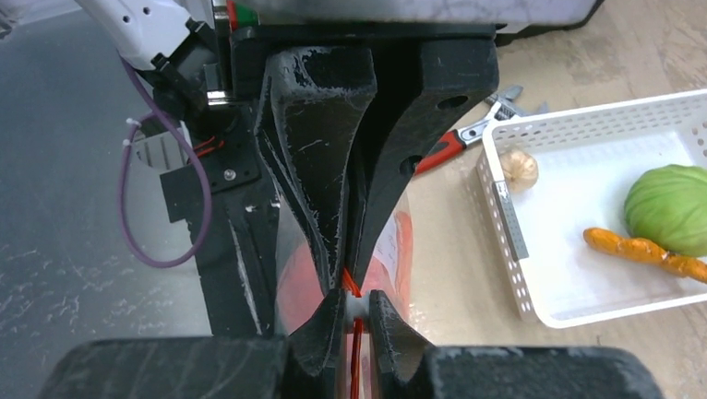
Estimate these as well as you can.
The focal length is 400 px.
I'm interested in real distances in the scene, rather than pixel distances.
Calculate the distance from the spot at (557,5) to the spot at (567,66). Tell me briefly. Looks like 53.8 centimeters.
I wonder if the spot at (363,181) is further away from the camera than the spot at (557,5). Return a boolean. true
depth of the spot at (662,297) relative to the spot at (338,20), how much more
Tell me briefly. It's 34.5 centimeters farther away.
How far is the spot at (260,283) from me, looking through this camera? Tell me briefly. It's roughly 44.8 centimeters from the lens.
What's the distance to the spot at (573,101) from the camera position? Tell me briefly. I'd say 51.6 centimeters.
